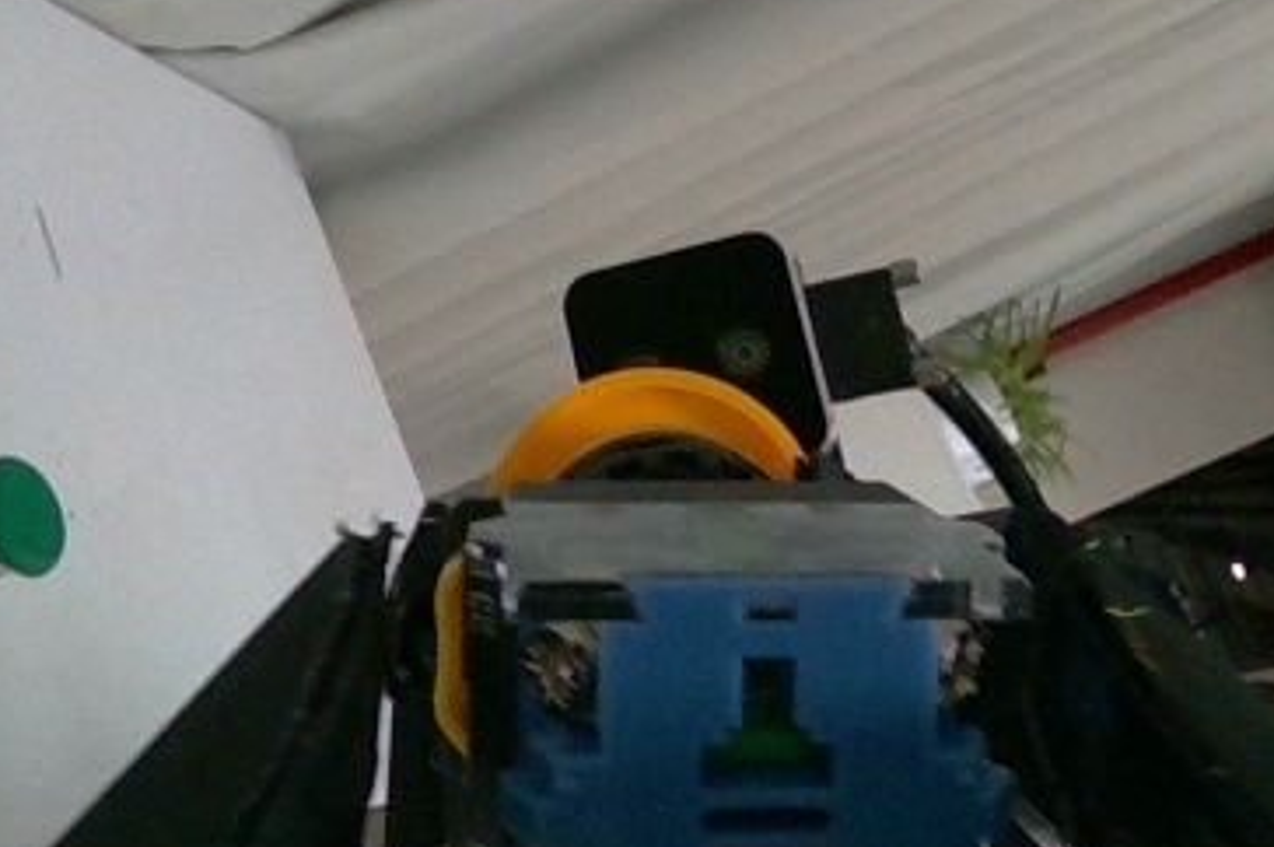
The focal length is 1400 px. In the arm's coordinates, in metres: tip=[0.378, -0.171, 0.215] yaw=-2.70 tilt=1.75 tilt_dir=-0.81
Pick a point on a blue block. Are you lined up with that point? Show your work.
Blue block: pixel (750, 789)
Where the gripper would land if lowered vertically: (700, 538)
Error right in the image ~ 0.011 m
Error up in the image ~ -0.015 m
Image right, in the arm's axes = (cos(yaw), sin(yaw)) = (cos(-2.70), sin(-2.70)) = (-0.904, -0.427)
Image up, in the arm's axes = (-sin(yaw), cos(yaw)) = (0.427, -0.904)
Move = error right * image right + error up * image up = 0.011 * (-0.904, -0.427) + (-0.015) * (0.427, -0.904) = (-0.016, 0.009) m
Goal = tip + move = (0.378, -0.171) + (-0.016, 0.009) = (0.362, -0.162) m
Length of the move = sqrt((-0.016)**2 + 0.009**2) = 0.018 m
Lined up (within 0.02 m)? 0.018 < 0.02, so yes
